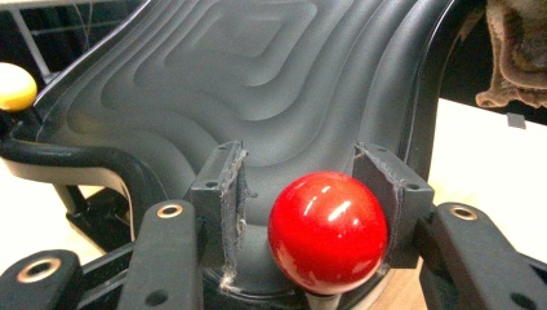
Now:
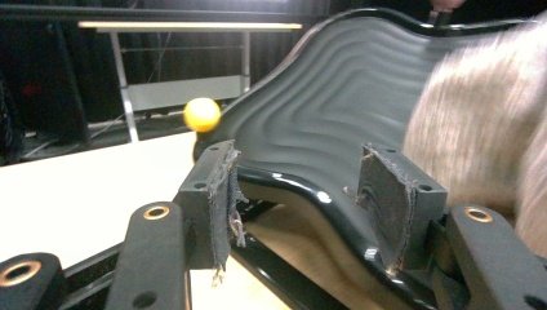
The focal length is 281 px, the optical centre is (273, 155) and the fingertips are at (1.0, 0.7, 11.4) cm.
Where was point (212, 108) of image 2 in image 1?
[22, 77]
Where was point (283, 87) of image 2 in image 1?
[129, 43]
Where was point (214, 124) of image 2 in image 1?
[30, 98]
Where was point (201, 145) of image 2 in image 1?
[21, 127]
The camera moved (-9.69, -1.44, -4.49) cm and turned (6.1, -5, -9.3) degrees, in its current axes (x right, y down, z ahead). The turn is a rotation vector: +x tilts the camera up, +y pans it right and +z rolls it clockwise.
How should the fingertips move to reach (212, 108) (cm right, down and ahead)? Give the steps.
Same point in image 1: (22, 77)
Lens distortion: small
Corrected for the turn = (22, 77) rotated by (-6.1, 5, 9.3) degrees = (81, 79)
Parallax in x = 81 − 212 = -131 px
Pixels from centre = 81 − 273 = -192 px
Depth = (focal length × move right − pixels from centre × move ahead) / parallax = (281 × (-9.69) − (-192) × (-4.49)) / (-131) = (-2722.89 − 862.08) / (-131) = -3584.97 / (-131) = 27.4 cm
Right of the camera = (x − centre x) × depth / focal length = (212 − 273) × 27.4 / 281 = -5.9 cm
Down from the camera = (y − centre y) × depth / focal length = (108 − 155) × 27.4 / 281 = -4.6 cm
From the fingertips = (right, down, depth) − fingertips = (-5.9, -4.6, 27.4) − (1.0, 0.7, 11.4) = (-6.9, -5.3, 16.0) cm
If I closed now, would that point be between the fingertips? no
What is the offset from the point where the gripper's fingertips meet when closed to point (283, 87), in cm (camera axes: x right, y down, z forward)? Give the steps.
Same point in image 1: (129, 43)
Lens distortion: small
Corrected for the turn = (129, 43) rotated by (-6.1, 5, 9.3) degrees = (179, 62)
Parallax in x = 179 − 283 = -104 px
Pixels from centre = 179 − 273 = -94 px
Depth = (focal length × move right − pixels from centre × move ahead) / parallax = (281 × (-9.69) − (-94) × (-4.49)) / (-104) = (-2722.89 − 422.06) / (-104) = -3144.95 / (-104) = 30.2 cm
Right of the camera = (x − centre x) × depth / focal length = (283 − 273) × 30.2 / 281 = 1.1 cm
Down from the camera = (y − centre y) × depth / focal length = (87 − 155) × 30.2 / 281 = -7.3 cm
From the fingertips = (right, down, depth) − fingertips = (1.1, -7.3, 30.2) − (1.0, 0.7, 11.4) = (0.1, -8.0, 18.8) cm
If I closed now, would that point be between the fingertips? no
